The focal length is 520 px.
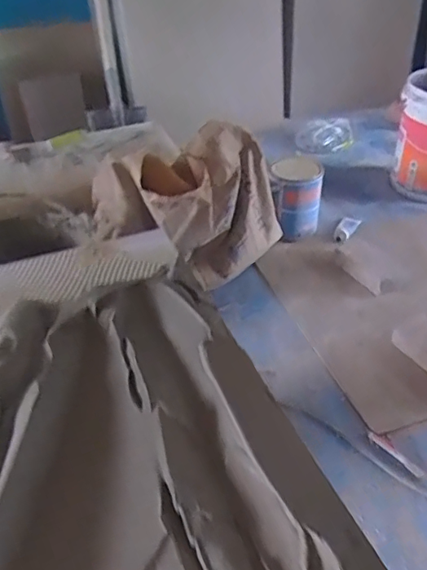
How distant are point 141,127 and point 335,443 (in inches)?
38.02

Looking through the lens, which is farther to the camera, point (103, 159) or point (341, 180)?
point (341, 180)

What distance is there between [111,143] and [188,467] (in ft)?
3.335

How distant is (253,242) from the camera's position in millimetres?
1358

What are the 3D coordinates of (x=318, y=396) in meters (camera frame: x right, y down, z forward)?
(0.228, 0.242, 1.095)

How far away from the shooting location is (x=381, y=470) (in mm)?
929

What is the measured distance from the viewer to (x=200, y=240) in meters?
1.253

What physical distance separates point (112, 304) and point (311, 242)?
33.26 inches

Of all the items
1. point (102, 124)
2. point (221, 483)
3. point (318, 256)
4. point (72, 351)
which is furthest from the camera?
point (102, 124)

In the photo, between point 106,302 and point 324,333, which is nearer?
point 106,302

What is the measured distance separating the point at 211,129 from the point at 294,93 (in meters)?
1.274

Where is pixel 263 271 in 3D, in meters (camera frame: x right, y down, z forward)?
(0.134, -0.034, 1.380)

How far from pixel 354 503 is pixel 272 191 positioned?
805 mm

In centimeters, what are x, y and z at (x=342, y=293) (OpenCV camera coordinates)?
(33.3, 2.3, 131.9)

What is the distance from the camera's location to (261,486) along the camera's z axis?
538mm

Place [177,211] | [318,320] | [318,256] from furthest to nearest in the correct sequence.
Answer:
[318,256] > [318,320] > [177,211]

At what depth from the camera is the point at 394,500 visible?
0.883m

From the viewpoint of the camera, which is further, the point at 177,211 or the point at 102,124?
the point at 102,124

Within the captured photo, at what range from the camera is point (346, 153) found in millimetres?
1873

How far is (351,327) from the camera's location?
4.064ft

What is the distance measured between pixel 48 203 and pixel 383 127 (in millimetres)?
1289

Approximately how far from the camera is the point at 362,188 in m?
1.714

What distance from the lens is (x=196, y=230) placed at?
1230mm
